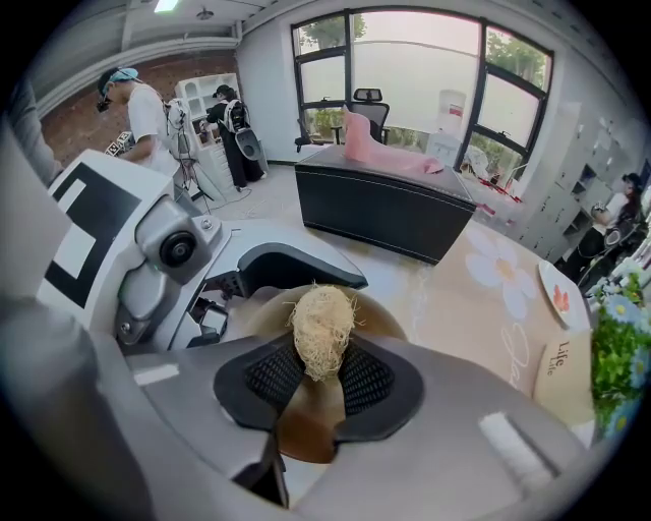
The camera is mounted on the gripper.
Tell me the distance between the camera and the point at (x=290, y=138). In centimeters, please.
237.3
Tell me if the point at (x=456, y=250) is farther away than the point at (x=298, y=238). Answer yes or no.
yes
Estimate the camera's range to the point at (x=393, y=140). In centimeters, please.
179.2
